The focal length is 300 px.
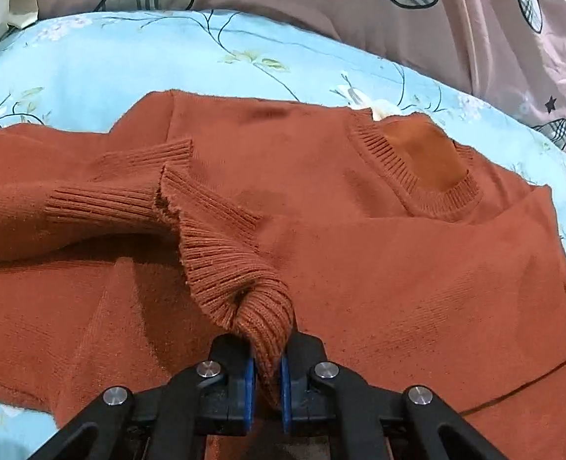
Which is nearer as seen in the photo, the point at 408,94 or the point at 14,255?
the point at 14,255

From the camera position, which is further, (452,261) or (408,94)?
(408,94)

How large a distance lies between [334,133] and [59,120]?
21.5 centimetres

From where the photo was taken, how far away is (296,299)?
14.1 centimetres

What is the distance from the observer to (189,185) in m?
0.136

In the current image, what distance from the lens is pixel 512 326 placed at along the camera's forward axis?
175 mm

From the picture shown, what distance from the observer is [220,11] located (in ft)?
0.982

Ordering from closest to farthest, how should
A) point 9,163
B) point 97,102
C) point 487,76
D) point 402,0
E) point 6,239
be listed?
point 6,239
point 9,163
point 97,102
point 402,0
point 487,76

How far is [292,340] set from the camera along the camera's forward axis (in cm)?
9.8

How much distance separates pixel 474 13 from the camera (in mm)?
305

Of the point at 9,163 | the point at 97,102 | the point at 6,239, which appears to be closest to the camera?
the point at 6,239

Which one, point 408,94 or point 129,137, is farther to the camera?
point 408,94

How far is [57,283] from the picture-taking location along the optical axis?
0.110 m

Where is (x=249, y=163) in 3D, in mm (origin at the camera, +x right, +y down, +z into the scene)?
(-20, -40, 182)

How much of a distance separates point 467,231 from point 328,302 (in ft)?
0.507

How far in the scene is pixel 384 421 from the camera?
0.216 ft

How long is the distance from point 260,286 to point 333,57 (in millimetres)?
319

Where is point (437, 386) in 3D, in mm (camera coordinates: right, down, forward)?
(86, 84, 136)

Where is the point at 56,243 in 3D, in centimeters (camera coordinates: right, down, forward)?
(-10.3, 0.6, 11.1)

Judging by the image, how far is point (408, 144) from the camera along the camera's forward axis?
236mm

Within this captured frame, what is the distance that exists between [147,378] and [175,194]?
0.250 ft

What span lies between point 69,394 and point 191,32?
335 mm

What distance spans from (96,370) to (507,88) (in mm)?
653
